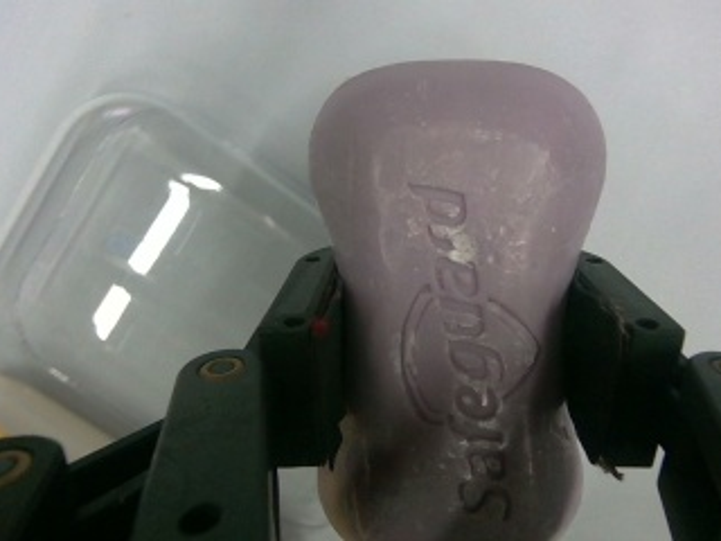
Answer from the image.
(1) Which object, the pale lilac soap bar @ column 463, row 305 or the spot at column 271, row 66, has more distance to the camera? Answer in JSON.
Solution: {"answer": "spot at column 271, row 66"}
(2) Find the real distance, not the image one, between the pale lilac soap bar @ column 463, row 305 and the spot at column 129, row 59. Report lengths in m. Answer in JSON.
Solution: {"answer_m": 0.131}
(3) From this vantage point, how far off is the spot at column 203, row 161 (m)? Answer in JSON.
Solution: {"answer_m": 0.149}
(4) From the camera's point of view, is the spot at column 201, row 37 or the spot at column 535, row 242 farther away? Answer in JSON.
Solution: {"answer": "spot at column 201, row 37"}
